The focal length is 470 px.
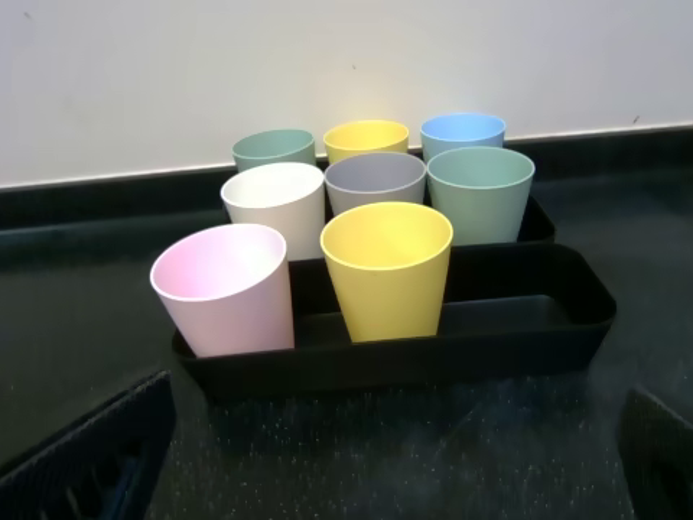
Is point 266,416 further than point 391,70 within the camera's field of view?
No

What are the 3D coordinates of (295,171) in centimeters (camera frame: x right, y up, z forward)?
(-4.4, 7.7, 41.0)

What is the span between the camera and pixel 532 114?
54.3 centimetres

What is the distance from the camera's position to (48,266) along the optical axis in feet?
1.625

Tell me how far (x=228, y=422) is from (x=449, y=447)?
0.136 m

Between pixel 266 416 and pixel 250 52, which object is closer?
pixel 266 416

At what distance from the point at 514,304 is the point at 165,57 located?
0.450 m

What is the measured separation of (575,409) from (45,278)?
48.7 cm

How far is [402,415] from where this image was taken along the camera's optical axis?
283 mm

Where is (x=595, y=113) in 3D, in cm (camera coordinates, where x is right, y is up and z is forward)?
(29.8, 17.5, 54.0)

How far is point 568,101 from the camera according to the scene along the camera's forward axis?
535 millimetres

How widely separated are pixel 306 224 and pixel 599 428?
24.3cm

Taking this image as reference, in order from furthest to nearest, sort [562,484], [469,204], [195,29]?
[195,29], [469,204], [562,484]

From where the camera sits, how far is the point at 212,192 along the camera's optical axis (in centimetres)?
56.8

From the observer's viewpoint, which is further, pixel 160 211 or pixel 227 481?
pixel 160 211

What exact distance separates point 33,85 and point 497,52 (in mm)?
520

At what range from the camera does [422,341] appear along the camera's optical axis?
0.923 ft

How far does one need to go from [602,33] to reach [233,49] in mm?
408

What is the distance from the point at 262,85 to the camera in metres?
0.536

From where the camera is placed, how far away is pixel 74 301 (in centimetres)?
43.6

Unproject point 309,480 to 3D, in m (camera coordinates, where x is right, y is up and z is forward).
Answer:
(-0.020, -0.120, 0.254)

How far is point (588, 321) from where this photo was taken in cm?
31.0

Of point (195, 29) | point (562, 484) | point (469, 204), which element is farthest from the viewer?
point (195, 29)
